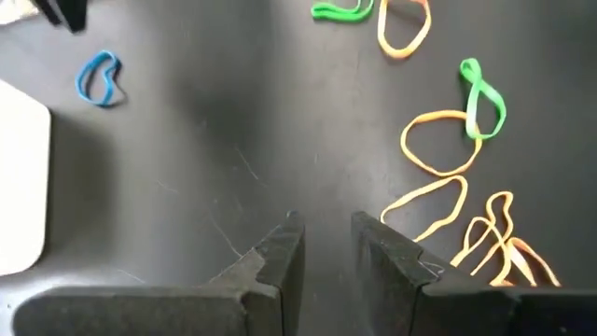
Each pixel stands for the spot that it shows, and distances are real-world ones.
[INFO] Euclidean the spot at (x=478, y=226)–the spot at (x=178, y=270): 24.6 centimeters
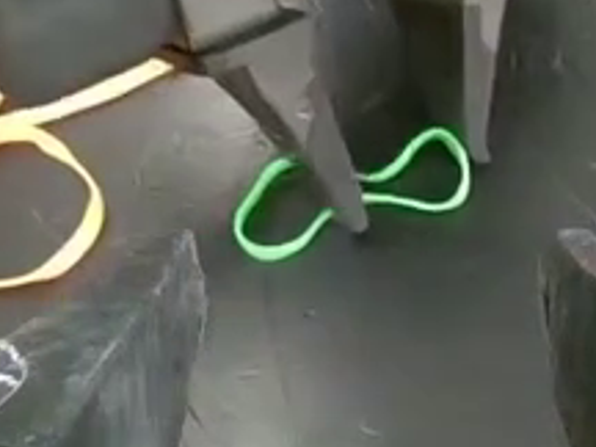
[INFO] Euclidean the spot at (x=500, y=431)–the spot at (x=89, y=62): 13.7 centimeters
